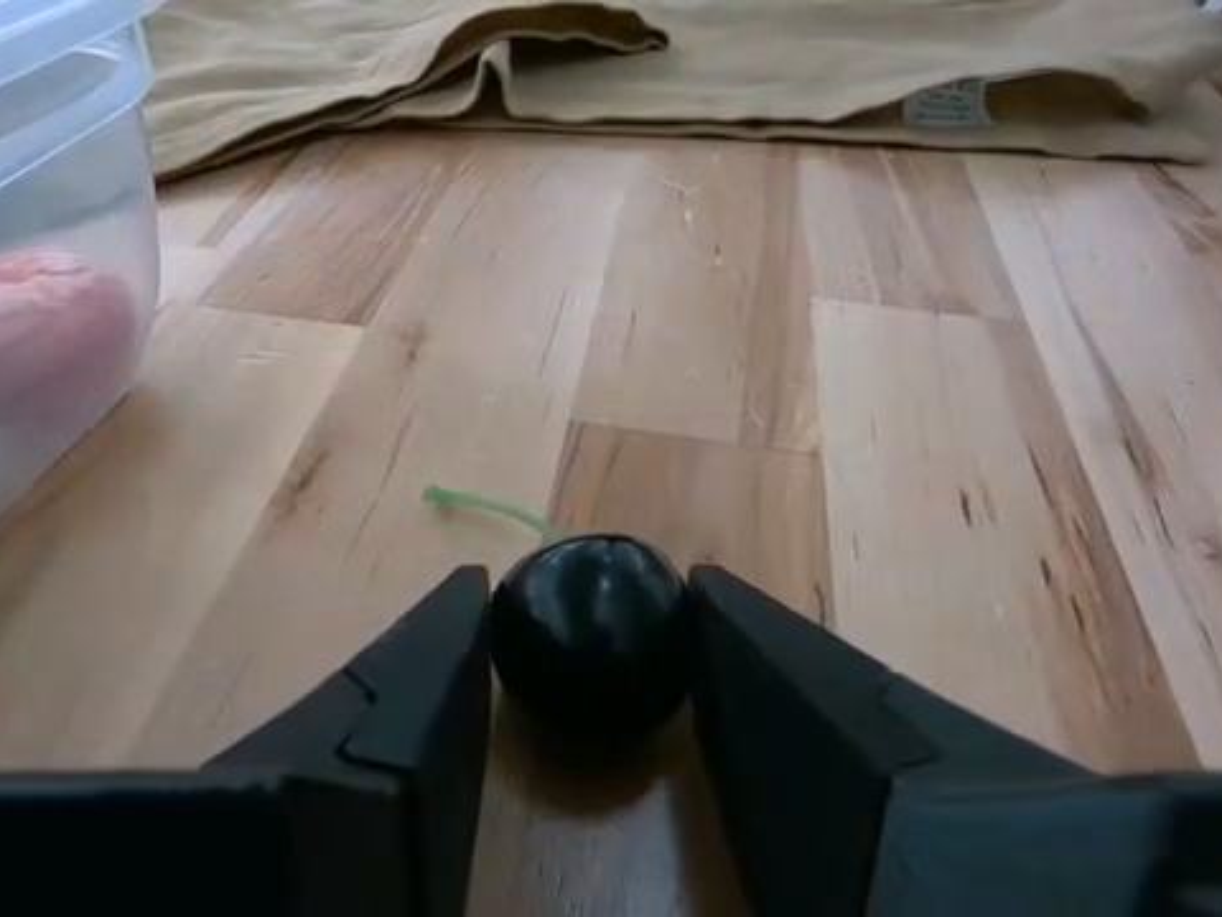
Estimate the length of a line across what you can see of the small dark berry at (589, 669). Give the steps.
Actual span: about 2.5 cm
Opposite edges: (589, 536), (589, 747)
Span in pixels = 747 - 536 = 211 px
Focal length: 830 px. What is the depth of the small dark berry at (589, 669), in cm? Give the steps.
Depth = focal length * actual span / span in pixels = 830 * 2.5 / 211 = 9.8 cm
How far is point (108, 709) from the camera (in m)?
0.105
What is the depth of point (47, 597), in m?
0.117
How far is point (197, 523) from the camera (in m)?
0.127
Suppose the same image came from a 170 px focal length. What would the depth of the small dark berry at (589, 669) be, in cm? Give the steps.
Depth = focal length * actual span / span in pixels = 170 * 2.5 / 211 = 2.0 cm
